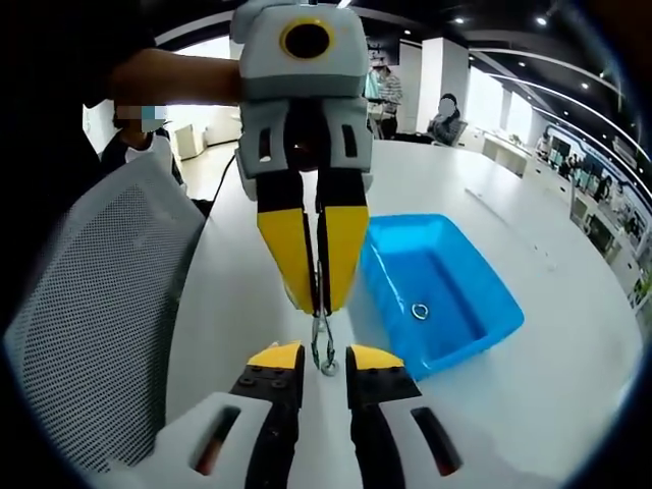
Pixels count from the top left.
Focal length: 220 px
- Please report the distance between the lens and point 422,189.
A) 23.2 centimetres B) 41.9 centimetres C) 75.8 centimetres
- B
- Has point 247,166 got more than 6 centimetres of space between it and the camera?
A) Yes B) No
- A
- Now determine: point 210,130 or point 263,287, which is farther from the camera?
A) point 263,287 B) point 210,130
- B
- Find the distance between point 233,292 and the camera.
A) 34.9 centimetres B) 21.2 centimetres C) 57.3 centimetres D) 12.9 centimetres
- B
